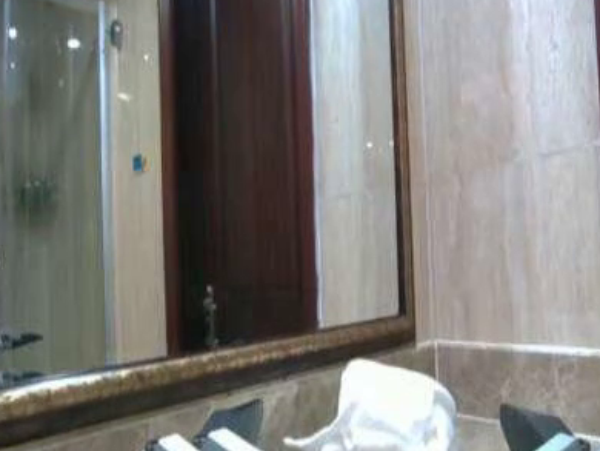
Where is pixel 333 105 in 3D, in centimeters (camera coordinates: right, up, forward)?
(9.1, 23.8, 134.6)

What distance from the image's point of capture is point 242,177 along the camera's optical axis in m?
1.75

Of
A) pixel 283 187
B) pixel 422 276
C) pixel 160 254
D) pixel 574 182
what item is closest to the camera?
pixel 574 182

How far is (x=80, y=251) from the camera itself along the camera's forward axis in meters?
2.28

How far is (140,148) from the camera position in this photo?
6.614 feet

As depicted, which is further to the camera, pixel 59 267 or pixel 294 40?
pixel 59 267

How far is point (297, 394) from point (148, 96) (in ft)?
4.62

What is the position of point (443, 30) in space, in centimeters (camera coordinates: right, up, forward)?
(32.7, 33.2, 112.5)

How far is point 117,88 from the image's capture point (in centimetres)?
213.6

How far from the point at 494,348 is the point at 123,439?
709 millimetres

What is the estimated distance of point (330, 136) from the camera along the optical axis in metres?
1.35

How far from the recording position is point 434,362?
1.07 metres

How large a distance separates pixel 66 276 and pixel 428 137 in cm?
173.7

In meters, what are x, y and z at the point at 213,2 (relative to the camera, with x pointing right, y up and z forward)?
(-0.307, 0.603, 1.890)

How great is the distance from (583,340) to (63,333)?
80.92 inches

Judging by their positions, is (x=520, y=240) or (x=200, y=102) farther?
(x=200, y=102)

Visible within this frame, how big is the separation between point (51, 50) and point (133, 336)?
3.177 ft

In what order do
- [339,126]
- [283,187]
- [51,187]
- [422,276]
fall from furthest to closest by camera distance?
[51,187] → [283,187] → [339,126] → [422,276]

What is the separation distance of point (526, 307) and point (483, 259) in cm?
11.7

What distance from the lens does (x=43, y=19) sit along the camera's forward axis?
2.22m

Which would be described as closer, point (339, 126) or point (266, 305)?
point (339, 126)

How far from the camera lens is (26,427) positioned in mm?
546

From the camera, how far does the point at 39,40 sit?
2.21 metres
